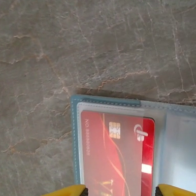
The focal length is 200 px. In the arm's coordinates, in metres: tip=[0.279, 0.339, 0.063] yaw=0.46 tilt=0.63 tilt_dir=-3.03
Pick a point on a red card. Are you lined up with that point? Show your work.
Red card: at (116, 170)
Spot straight below the gripper: (153, 163)
Error right in the image ~ -0.026 m
Error up in the image ~ -0.013 m
Image right, in the arm's axes = (cos(yaw), sin(yaw)) = (cos(0.46), sin(0.46)) = (0.896, 0.444)
Image up, in the arm's axes = (-sin(yaw), cos(yaw)) = (-0.444, 0.896)
Move = error right * image right + error up * image up = -0.026 * (0.896, 0.444) + (-0.013) * (-0.444, 0.896) = (-0.018, -0.023) m
Goal = tip + move = (0.279, 0.339) + (-0.018, -0.023) = (0.261, 0.316) m
Length of the move = sqrt((-0.018)**2 + (-0.023)**2) = 0.029 m
Lined up (within 0.02 m)? 0.029 >= 0.02, so no
